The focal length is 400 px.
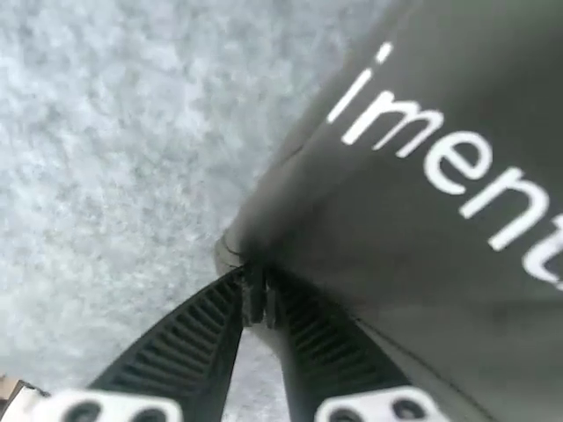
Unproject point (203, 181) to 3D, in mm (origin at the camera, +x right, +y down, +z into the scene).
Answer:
(-28, -10, 128)

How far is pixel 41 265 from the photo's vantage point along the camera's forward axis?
0.557 ft

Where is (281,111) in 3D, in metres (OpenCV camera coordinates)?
(-0.002, -0.027, 0.108)

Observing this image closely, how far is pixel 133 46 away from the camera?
105 mm

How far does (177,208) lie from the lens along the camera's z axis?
13.7 cm

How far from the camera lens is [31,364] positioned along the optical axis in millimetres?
220

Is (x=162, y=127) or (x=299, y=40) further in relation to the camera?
(x=162, y=127)

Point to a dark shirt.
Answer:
(422,221)

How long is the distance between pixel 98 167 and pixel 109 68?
0.118 feet

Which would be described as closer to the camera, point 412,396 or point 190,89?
point 412,396

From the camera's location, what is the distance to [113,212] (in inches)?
5.65

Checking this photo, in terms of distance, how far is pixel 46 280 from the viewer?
0.18 metres

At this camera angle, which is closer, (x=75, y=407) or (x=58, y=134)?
(x=75, y=407)

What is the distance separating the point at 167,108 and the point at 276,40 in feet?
0.13

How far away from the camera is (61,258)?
165 millimetres

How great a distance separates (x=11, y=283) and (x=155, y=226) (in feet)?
0.30

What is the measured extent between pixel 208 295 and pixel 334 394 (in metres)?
0.05

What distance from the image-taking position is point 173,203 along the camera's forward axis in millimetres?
136
